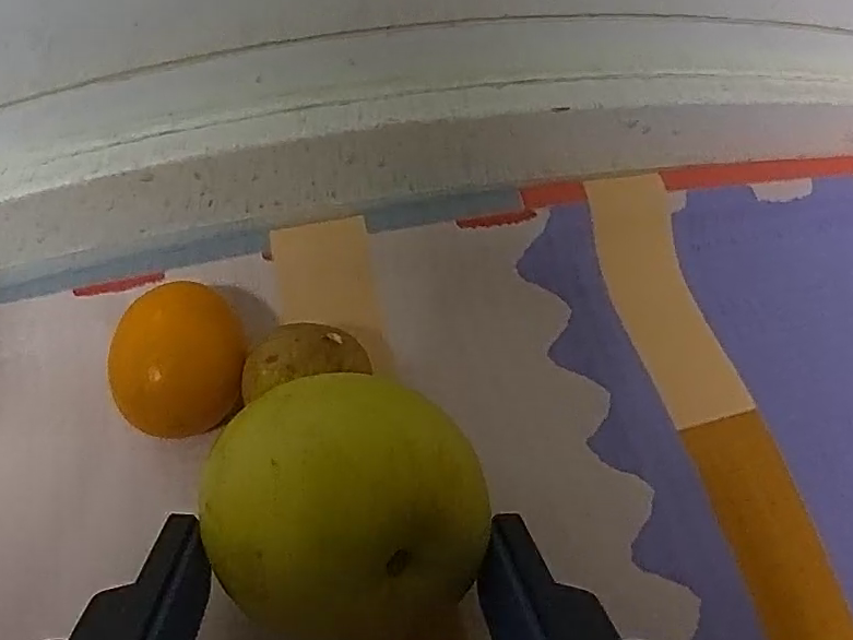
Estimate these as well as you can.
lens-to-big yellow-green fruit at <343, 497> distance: 0.09 m
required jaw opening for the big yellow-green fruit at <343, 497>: 0.04 m
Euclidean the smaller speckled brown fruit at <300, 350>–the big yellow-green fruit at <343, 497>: 0.05 m
